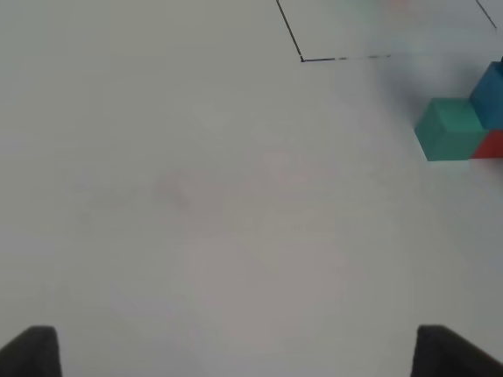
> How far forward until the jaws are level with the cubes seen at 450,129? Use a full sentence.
The remaining forward travel before the fingers are even with the cubes seen at 450,129 is 34.2 centimeters.
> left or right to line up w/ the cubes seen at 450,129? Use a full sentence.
The cubes seen at 450,129 lies to the gripper's right.
